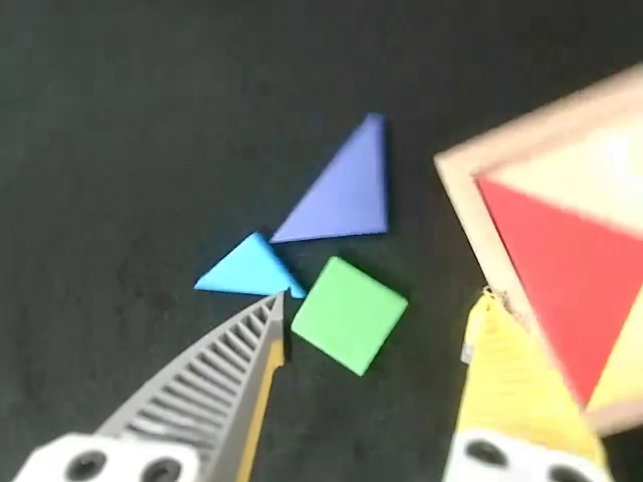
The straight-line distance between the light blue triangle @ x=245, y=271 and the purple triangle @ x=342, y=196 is 1.9 in.
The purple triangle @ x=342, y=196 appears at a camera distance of 7.0 in.
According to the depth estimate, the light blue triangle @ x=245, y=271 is 7.3 in from the camera.
